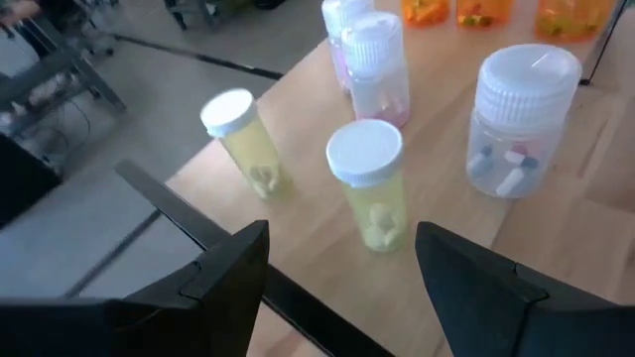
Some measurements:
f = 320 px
- Please give distance of the surface at column 499, row 218 from the surface at column 536, row 61. In mm, please.
- Roughly 68 mm.
- Please give distance of the surface at column 344, row 307 from the surface at column 216, row 332. In mm, please.
- Roughly 87 mm.
- Please give distance of the surface at column 271, row 299 from the surface at column 75, row 148. In mm, please.
- Roughly 2794 mm.
